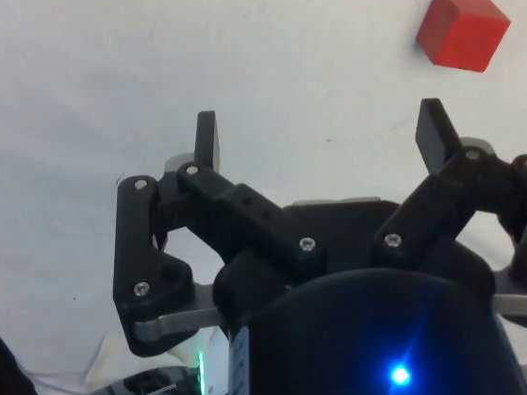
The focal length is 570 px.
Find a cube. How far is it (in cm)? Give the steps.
Pixel: (463, 28)
Edge pixels: (425, 15), (497, 47)
Size in the image = √((497 - 425)² + (47 - 15)²) = 79 px
Physical size ≈ 6.7 cm
Depth = focal length · physical size / size in the image = 570 · 6.7 / 79 = 48.3 cm
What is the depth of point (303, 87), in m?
0.55
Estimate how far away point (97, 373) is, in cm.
82.6
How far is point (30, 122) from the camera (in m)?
0.56
